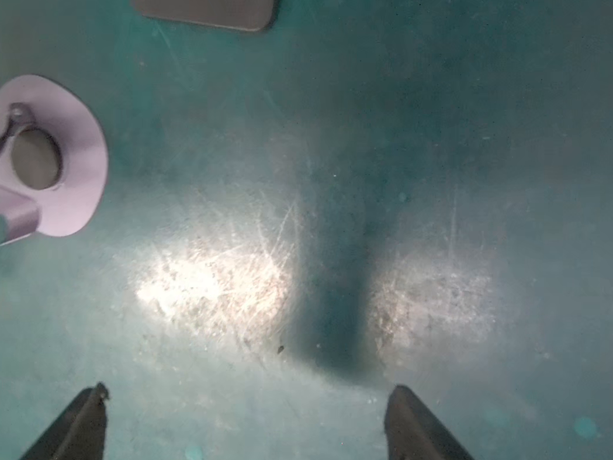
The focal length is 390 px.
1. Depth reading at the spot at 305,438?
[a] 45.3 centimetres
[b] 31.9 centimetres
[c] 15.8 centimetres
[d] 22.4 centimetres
[d] 22.4 centimetres
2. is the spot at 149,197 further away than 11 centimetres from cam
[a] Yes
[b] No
[a] Yes
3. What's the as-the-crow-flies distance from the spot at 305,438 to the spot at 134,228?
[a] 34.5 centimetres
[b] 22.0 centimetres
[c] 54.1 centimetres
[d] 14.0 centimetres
[d] 14.0 centimetres
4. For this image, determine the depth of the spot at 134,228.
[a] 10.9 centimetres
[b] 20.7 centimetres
[b] 20.7 centimetres
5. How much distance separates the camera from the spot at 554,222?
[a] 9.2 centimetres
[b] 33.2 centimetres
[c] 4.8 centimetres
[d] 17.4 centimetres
[d] 17.4 centimetres
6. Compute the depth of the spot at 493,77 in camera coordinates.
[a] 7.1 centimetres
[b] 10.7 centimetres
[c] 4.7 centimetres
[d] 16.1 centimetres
[d] 16.1 centimetres
